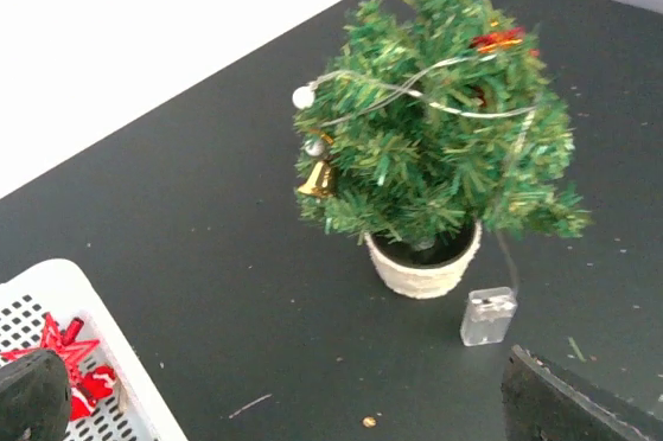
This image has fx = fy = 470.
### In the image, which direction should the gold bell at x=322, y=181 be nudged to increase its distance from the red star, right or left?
right

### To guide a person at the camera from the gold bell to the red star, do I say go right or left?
left

